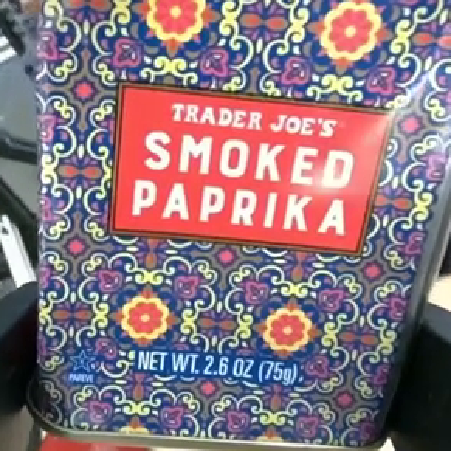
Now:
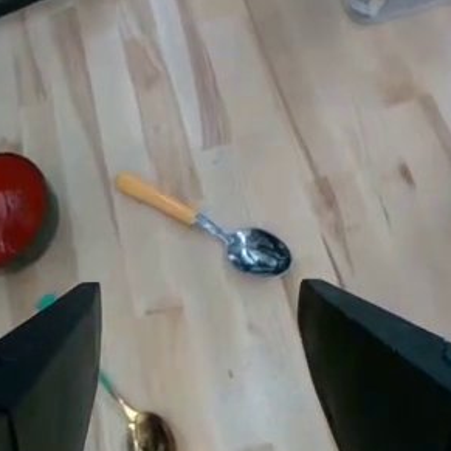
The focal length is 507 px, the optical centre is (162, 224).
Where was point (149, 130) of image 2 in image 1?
hidden
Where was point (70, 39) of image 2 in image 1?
hidden
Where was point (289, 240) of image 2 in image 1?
out of view
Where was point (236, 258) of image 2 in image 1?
out of view
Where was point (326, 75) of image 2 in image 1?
hidden
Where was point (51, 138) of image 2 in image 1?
hidden
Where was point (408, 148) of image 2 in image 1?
out of view
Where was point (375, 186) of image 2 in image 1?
out of view
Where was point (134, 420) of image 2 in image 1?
out of view
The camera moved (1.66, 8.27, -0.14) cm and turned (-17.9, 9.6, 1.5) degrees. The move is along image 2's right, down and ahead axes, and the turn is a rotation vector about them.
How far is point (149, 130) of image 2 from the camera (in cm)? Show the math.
In image 1: hidden, so can't triangulate
Depth ~ 51.6 cm
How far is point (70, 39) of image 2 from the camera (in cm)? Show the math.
In image 1: hidden, so can't triangulate
Depth ~ 59.1 cm
